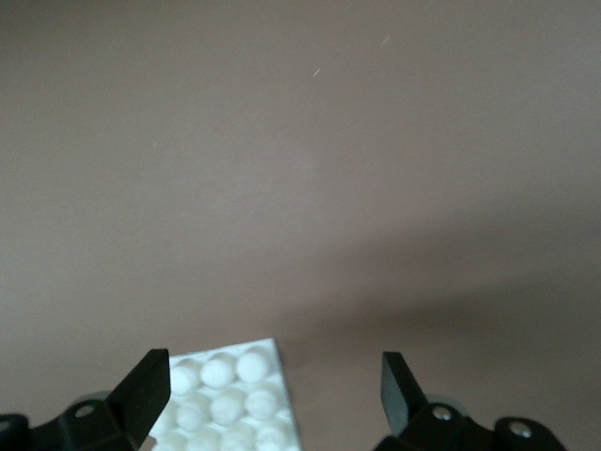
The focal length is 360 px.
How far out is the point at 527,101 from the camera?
0.896 ft

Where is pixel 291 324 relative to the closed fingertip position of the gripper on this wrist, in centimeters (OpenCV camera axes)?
(0.1, 2.3, 14.4)

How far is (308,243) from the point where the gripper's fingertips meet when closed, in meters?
0.15

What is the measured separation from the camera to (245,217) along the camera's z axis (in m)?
0.31

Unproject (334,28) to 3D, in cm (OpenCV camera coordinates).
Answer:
(2.6, -16.1, 29.3)

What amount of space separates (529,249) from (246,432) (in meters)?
0.28

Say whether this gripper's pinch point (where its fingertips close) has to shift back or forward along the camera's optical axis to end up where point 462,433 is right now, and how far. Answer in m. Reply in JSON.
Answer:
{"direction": "back", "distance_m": 0.066}

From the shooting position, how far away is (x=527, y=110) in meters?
0.27

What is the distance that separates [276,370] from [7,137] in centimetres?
33.5

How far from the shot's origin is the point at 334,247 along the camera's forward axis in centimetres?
30.0

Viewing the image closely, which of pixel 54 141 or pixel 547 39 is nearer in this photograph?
pixel 547 39

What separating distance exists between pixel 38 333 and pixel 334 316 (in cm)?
28.7

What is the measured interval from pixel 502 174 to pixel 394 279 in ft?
0.38

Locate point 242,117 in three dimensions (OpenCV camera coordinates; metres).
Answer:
(-0.051, -0.093, 0.308)

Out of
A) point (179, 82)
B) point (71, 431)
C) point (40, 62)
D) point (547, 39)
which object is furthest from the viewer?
point (40, 62)

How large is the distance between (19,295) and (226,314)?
212mm

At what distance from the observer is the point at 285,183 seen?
1.000 ft

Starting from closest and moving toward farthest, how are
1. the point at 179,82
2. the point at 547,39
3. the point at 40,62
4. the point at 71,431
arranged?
the point at 71,431, the point at 547,39, the point at 179,82, the point at 40,62

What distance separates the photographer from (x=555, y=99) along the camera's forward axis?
270 millimetres

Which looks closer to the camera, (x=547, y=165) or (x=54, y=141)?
(x=547, y=165)

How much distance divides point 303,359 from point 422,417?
0.705ft

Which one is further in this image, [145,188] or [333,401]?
[145,188]

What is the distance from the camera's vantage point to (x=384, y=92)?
0.948 feet

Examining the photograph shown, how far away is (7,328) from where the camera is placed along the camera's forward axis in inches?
13.92

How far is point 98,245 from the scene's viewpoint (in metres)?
0.34

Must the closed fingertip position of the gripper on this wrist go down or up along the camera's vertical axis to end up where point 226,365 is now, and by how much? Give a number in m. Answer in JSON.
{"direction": "down", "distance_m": 0.060}

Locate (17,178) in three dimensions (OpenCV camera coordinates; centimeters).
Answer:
(-27.4, -4.6, 34.5)
